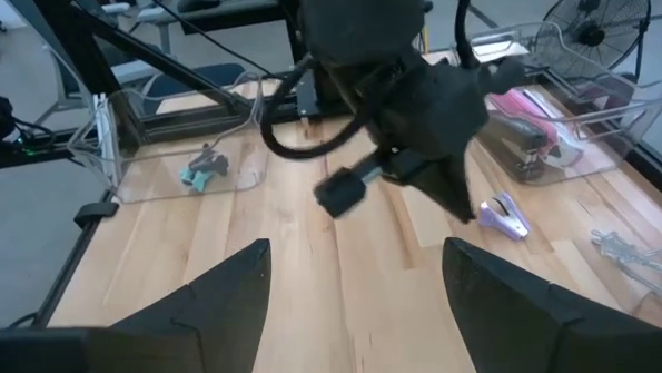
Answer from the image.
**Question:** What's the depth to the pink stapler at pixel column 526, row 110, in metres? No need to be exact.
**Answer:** 0.49 m

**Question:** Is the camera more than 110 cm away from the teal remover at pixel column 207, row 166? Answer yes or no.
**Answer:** No

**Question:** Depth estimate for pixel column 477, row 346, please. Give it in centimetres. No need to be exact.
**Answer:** 9 cm

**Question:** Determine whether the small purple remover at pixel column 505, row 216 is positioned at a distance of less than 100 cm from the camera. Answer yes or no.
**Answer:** Yes

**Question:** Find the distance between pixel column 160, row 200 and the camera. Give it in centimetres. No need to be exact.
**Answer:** 53 cm

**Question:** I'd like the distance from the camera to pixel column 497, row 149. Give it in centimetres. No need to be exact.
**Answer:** 50 cm

